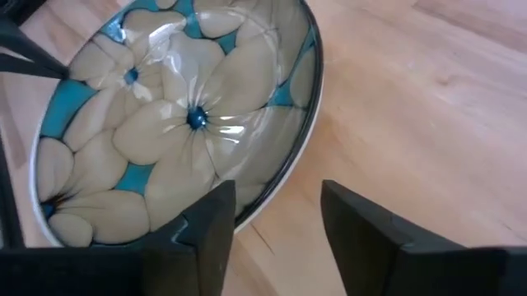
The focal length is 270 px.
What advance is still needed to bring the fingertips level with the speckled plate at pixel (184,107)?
84 mm

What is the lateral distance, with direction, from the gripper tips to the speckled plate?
64 mm to the left

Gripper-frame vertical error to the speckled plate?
16 mm up

